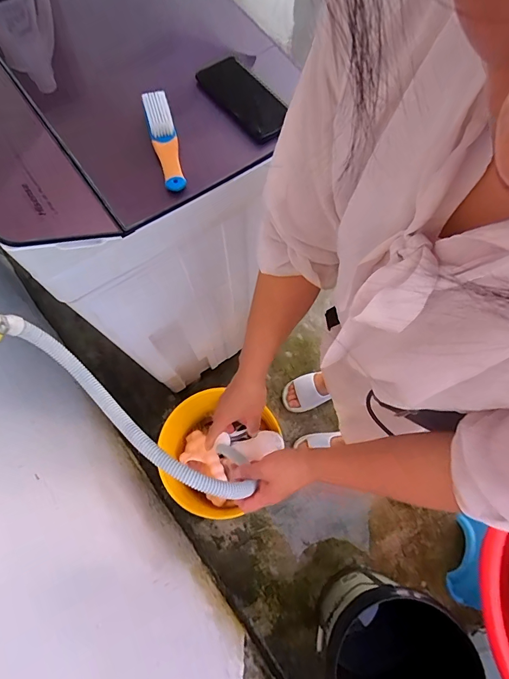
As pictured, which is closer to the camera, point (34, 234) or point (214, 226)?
point (214, 226)

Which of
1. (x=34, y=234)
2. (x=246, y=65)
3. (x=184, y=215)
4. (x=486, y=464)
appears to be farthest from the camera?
(x=34, y=234)

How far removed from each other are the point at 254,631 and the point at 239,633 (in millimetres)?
174

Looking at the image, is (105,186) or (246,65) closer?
(246,65)

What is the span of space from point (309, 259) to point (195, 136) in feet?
0.869

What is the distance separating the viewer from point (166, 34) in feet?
3.435

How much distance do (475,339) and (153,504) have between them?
102.3 centimetres

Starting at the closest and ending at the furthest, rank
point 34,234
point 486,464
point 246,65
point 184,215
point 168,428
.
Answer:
point 486,464 → point 184,215 → point 246,65 → point 168,428 → point 34,234

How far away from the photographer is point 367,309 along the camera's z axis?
28.4 cm

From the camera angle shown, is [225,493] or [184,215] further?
[184,215]

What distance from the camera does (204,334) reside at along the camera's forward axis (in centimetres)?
97.3

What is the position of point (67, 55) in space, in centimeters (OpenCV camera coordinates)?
(-49.4, -75.0, 101.5)

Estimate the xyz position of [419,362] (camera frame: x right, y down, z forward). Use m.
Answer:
(0.132, 0.019, 0.307)

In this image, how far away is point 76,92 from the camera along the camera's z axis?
3.674ft

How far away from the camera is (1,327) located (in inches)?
17.10

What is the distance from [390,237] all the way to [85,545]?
0.885 m

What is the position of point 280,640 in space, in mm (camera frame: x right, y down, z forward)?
(75, 864, 1099)

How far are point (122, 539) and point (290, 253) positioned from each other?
0.772 meters

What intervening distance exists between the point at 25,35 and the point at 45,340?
835mm

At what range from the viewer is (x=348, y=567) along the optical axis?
117.0cm

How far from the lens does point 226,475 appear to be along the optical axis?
100.3 cm

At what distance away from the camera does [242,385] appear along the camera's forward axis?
0.554 m

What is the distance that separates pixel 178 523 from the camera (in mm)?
1144
